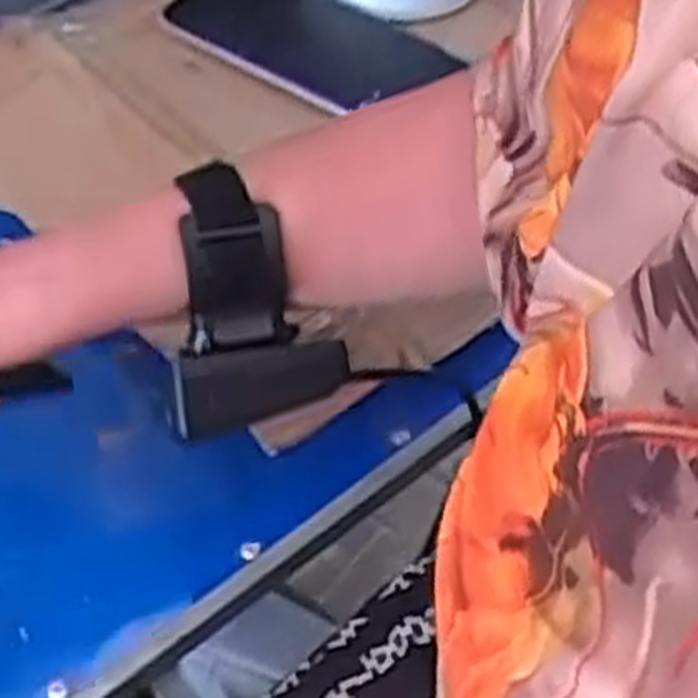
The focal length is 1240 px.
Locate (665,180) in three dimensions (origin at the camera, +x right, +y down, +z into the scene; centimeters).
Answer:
(7.1, -3.8, 27.9)

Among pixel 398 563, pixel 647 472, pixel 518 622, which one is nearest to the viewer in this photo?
pixel 647 472

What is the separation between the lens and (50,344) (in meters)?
0.453

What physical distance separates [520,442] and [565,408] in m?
0.026

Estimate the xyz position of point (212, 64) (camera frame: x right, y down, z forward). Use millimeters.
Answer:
(-73, -152, 674)

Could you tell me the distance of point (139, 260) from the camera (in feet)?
1.476

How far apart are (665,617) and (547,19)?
181 millimetres

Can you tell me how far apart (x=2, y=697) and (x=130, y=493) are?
139 mm

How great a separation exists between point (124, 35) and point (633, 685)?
51.2 centimetres

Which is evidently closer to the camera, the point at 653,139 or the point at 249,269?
the point at 653,139

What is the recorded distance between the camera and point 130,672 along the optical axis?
0.495 m

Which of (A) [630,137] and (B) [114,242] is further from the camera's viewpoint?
(B) [114,242]

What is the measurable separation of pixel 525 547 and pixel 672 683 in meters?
0.048

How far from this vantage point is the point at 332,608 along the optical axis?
36.52 inches

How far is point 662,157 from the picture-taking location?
0.278m

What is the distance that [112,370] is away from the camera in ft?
1.872

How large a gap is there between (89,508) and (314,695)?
16.7 cm

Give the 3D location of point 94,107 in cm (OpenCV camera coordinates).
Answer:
(-13.4, -12.7, 66.1)

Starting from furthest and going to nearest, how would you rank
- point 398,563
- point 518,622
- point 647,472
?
1. point 398,563
2. point 518,622
3. point 647,472

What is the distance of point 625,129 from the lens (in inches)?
11.23

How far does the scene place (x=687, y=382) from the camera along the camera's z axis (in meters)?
0.252

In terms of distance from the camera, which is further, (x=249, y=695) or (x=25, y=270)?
(x=249, y=695)

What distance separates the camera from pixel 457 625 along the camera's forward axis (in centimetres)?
31.6
